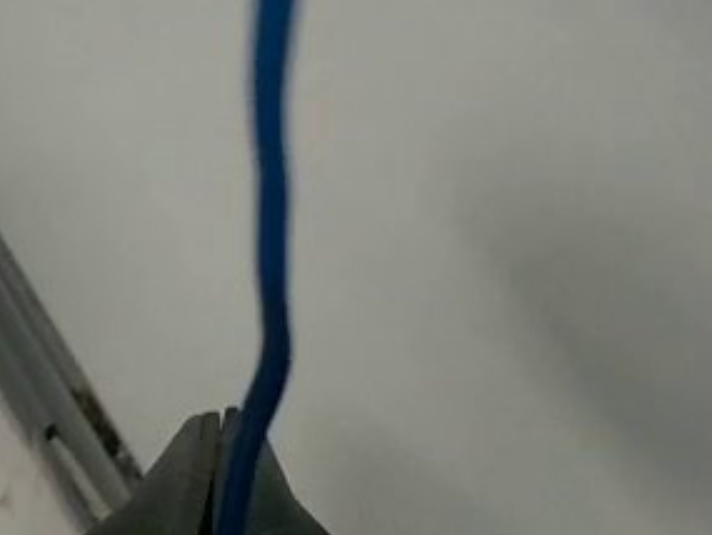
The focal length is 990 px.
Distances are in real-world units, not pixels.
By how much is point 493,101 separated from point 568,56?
0.71 inches

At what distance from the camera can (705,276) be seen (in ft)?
0.62

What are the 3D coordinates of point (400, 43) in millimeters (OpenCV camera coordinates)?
(10, -51, 230)

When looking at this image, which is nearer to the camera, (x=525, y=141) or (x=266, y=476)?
(x=266, y=476)

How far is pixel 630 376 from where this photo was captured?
7.70 inches

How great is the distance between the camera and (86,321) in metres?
0.29

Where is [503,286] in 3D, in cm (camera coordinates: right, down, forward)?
(3.1, 0.4, 21.2)

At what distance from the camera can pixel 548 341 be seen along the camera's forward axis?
206mm

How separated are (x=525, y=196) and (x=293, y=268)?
0.06m

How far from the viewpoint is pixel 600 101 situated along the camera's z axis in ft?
0.66

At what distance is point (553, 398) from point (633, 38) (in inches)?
2.85

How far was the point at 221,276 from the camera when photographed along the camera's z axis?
25.9 centimetres

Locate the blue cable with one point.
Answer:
[276, 76]

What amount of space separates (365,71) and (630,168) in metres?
0.07

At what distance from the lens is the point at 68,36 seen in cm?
29.9

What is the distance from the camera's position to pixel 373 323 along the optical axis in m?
0.23

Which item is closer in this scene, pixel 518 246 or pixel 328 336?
pixel 518 246
